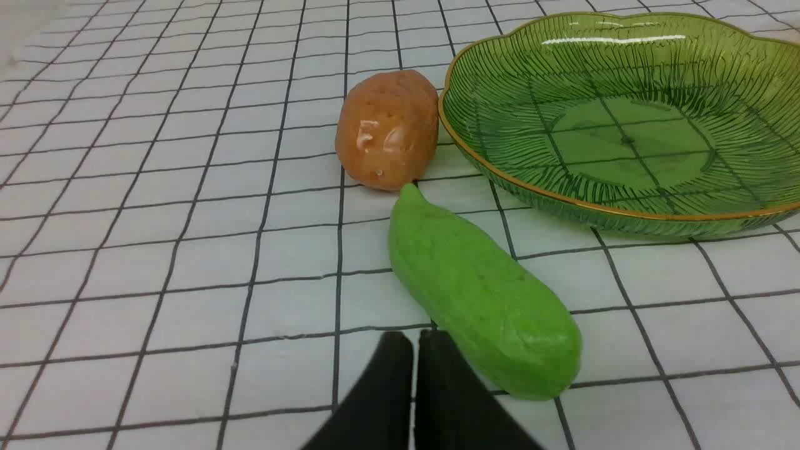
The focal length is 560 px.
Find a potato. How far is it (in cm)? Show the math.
Position in the image: (387, 127)
Opposite edges: (338, 122), (438, 135)
Size in pixels = sqrt((438 - 338)^2 + (135 - 122)^2) = 101 px
Physical size: about 6.1 cm
Distance = focal length * physical size / size in pixels = 560 * 6.1 / 101 = 33.8 cm
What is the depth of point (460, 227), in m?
0.269
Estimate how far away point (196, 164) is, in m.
0.396
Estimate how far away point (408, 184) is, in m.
0.317
